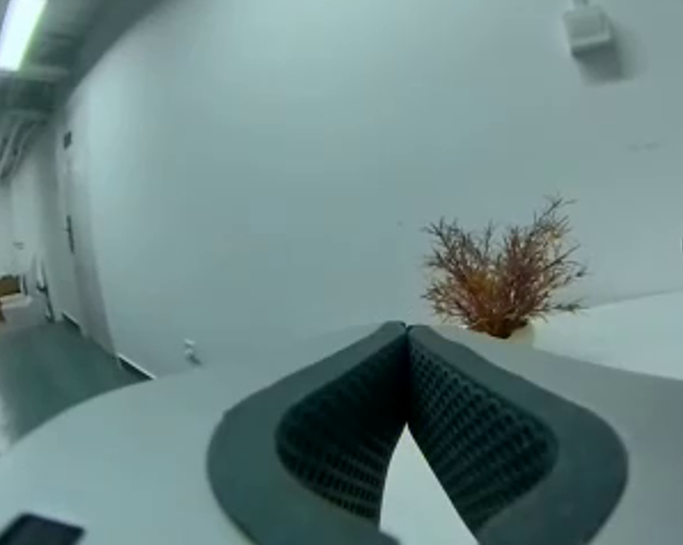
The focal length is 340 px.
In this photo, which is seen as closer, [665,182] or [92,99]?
[665,182]

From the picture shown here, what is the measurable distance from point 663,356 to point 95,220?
9.967 feet

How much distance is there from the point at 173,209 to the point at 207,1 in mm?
944

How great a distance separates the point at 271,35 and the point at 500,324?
1097mm

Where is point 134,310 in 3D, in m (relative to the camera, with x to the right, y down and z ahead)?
(-1.294, 0.292, 2.167)

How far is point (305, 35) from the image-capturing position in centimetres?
89.7

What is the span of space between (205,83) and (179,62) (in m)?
0.26

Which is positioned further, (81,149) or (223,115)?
(81,149)

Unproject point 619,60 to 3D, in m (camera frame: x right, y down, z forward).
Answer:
(0.564, -0.395, 0.469)

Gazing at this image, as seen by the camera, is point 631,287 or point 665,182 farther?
point 631,287

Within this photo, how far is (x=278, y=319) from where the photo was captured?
1284 mm

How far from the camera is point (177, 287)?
1.71m

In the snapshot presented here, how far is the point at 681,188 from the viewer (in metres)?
0.49

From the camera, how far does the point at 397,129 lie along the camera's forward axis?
0.81 metres

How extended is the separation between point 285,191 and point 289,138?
0.559 feet

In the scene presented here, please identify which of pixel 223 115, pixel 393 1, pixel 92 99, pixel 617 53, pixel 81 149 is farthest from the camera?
pixel 81 149

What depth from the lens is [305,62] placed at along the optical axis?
926mm

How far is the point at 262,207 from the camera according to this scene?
1188 millimetres

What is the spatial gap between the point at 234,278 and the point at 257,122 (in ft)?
1.99

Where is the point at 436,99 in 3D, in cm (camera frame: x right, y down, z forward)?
(22.3, -40.5, 72.9)

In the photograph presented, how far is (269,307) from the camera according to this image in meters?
1.30

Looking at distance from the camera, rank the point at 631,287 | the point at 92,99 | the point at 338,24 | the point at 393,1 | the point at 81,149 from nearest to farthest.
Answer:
the point at 631,287
the point at 393,1
the point at 338,24
the point at 92,99
the point at 81,149

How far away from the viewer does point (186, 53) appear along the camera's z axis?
1.29m
